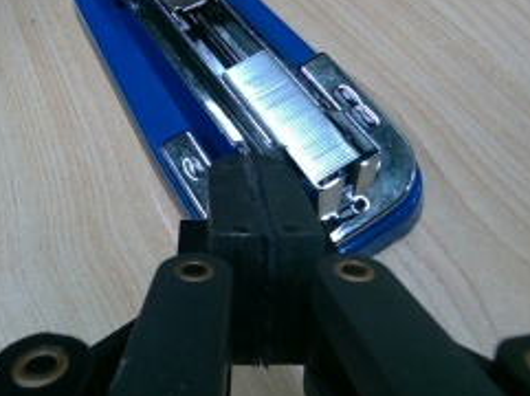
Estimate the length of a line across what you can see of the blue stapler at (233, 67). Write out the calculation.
Physical size ≈ 5.8 cm
Edges: (151, 156), (279, 19)
Size in pixels = √((279 - 151)² + (156 - 19)²) = 187 px
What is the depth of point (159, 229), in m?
0.132
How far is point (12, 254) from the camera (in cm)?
13.6
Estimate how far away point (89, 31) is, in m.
0.172
